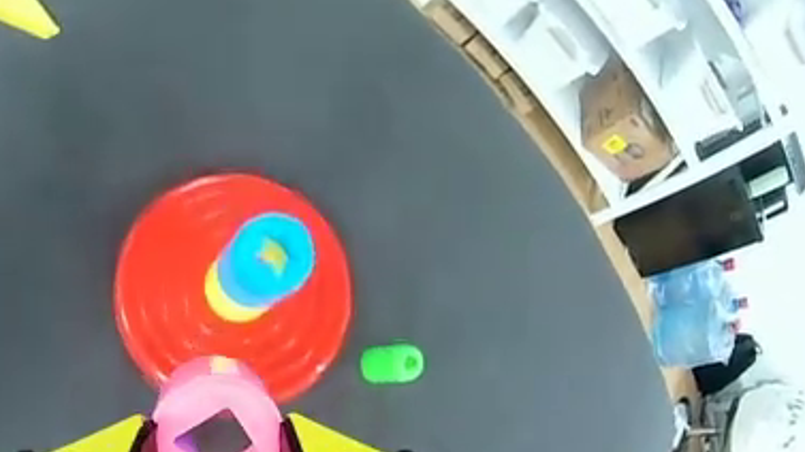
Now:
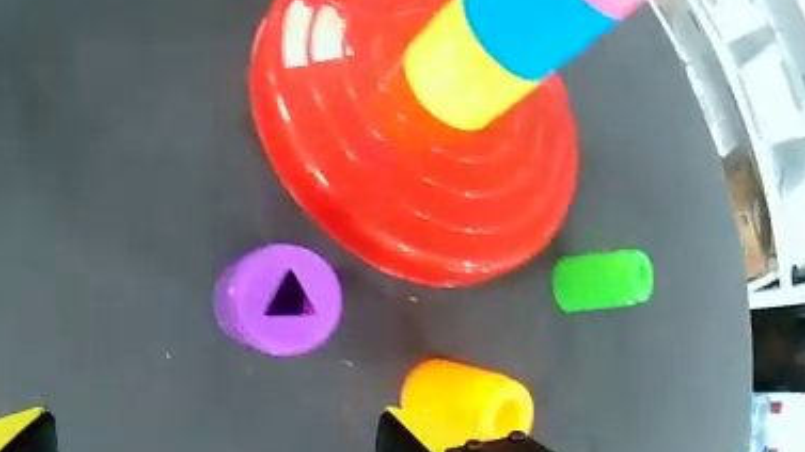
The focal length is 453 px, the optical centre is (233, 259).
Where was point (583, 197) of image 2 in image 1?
[377, 302]
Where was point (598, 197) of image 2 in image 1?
[392, 294]
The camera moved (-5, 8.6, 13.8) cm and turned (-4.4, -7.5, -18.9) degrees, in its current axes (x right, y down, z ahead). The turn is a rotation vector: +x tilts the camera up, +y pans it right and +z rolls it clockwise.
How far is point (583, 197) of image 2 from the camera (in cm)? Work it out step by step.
In image 1: (377, 302)
Lens distortion: too large to triangulate
Estimated depth ≈ 19.4 cm
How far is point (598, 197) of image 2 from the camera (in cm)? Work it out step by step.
In image 1: (392, 294)
Lens distortion: too large to triangulate
Estimated depth ≈ 19.6 cm
